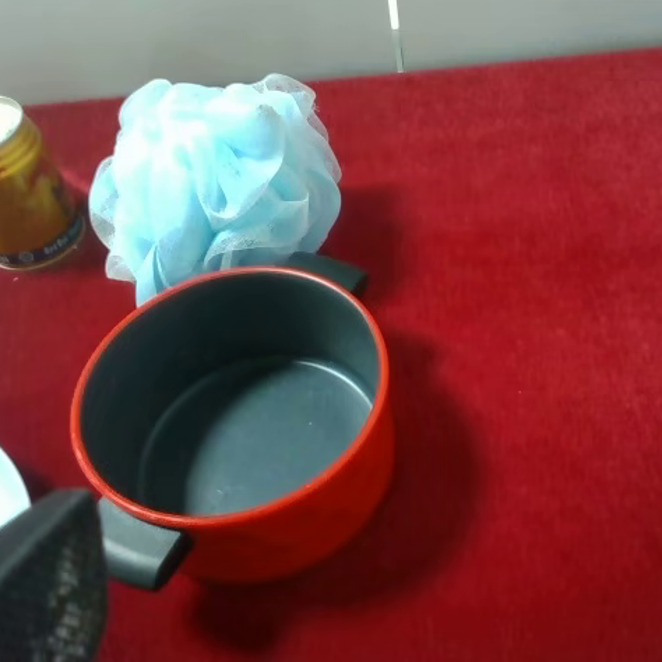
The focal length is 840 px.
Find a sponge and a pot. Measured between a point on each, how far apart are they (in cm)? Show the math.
Sponge: at (212, 182), depth ≈ 44.0 cm
Pot: at (319, 521), depth ≈ 36.5 cm
Offset across the image ≈ 17.2 cm
Depth offset = 44.0 - 36.5 = 7.5 cm
Straight-line distance = √(offset across the image² + depth offset²) = √(17.2² + 7.5²) = 18.8 cm
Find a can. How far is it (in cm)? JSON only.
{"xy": [14, 182], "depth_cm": 50.4}
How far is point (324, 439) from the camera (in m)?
0.438
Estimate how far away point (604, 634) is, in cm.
36.3
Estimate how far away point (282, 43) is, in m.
0.652
